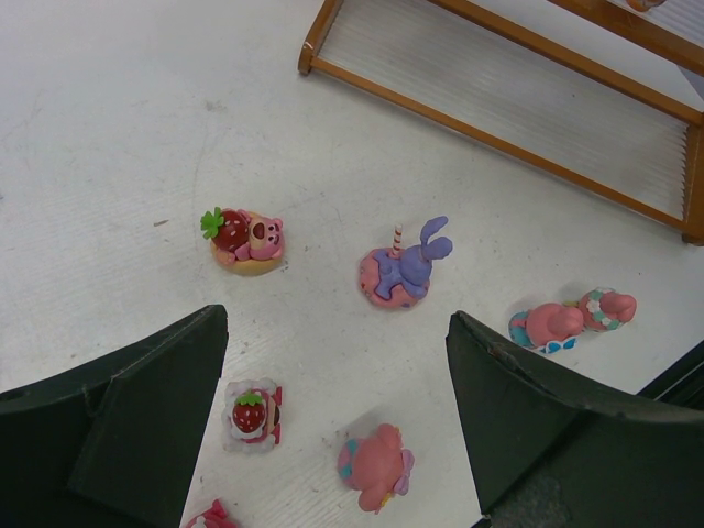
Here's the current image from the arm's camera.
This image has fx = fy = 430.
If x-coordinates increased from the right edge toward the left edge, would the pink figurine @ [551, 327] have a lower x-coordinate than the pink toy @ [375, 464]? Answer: Yes.
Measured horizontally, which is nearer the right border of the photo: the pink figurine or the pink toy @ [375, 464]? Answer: The pink figurine.
